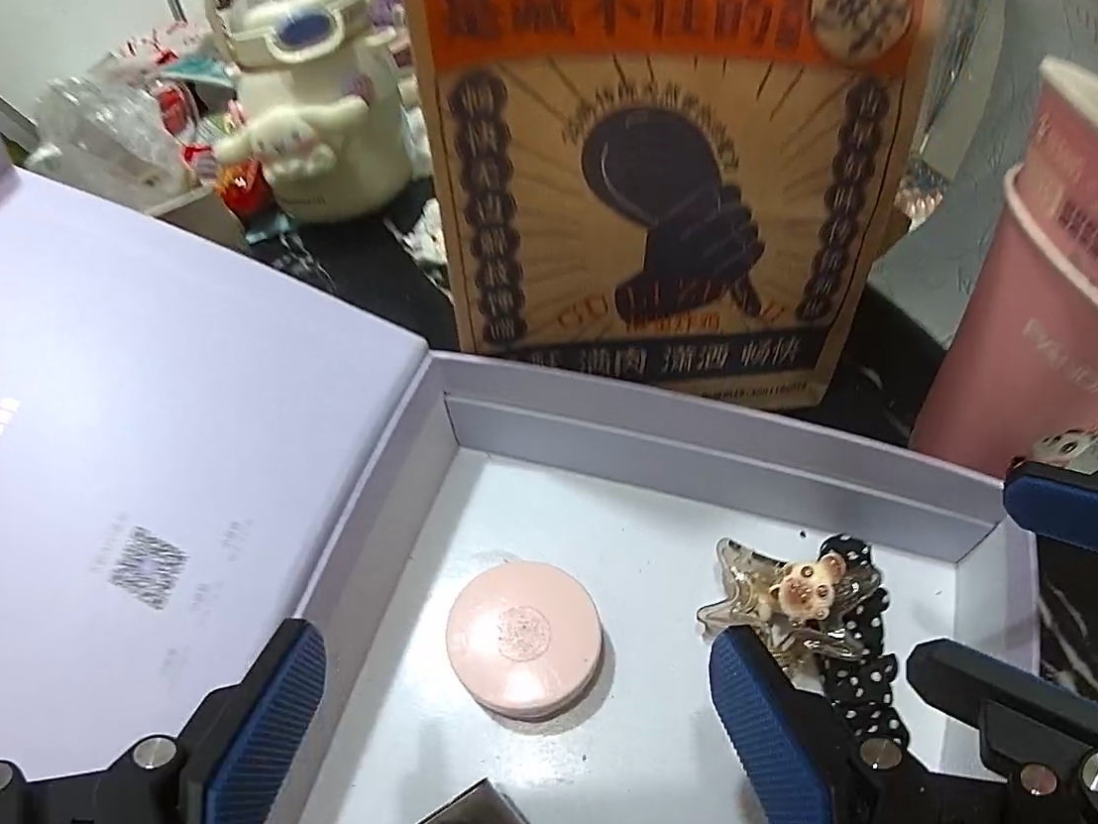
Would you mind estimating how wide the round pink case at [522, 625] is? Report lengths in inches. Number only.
1.9
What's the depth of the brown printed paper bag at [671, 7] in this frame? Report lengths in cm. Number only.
11.4
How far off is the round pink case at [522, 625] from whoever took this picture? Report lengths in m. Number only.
0.187
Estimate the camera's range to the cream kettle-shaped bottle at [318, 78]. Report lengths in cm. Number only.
25.8
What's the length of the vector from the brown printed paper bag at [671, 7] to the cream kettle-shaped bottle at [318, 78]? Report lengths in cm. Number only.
21.9
